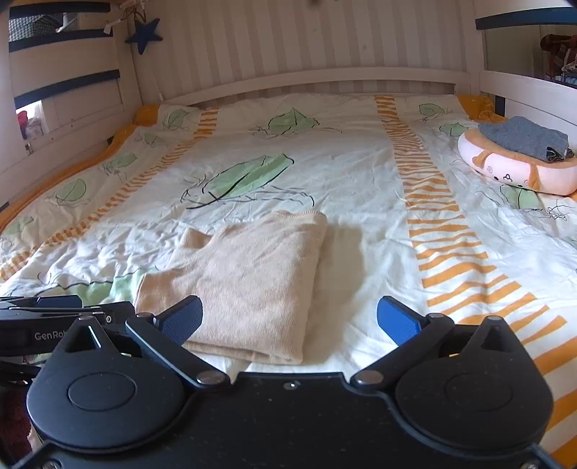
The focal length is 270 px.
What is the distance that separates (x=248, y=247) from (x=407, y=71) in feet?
4.11

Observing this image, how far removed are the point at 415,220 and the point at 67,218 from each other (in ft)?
2.93

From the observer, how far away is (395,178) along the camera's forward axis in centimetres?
53.7

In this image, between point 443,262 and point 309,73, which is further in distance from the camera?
point 309,73

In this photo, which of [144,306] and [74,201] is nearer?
[144,306]

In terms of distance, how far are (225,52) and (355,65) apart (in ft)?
2.22

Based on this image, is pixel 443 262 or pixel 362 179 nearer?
pixel 443 262

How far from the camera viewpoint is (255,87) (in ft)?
3.97

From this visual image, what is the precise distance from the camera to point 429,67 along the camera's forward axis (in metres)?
1.04

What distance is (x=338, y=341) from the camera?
236mm

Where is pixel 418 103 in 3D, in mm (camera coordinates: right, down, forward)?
(584, -617, 1038)

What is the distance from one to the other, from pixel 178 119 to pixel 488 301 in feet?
4.73

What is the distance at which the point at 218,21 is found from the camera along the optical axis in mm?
1050

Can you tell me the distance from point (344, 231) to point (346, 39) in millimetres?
1178

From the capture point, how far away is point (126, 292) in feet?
1.11

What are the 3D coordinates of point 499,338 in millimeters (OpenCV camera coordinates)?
(69, 34, 66)

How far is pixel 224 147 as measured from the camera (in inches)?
37.35

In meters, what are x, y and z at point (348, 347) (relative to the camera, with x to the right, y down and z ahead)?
(0.052, 0.100, 0.228)

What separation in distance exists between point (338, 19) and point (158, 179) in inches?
44.07

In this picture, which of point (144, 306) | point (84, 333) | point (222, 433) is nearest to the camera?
point (222, 433)

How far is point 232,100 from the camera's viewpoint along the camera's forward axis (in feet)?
4.16

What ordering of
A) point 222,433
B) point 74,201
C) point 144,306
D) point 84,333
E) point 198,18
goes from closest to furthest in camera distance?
point 222,433
point 84,333
point 144,306
point 74,201
point 198,18

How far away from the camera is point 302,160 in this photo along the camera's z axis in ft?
2.25
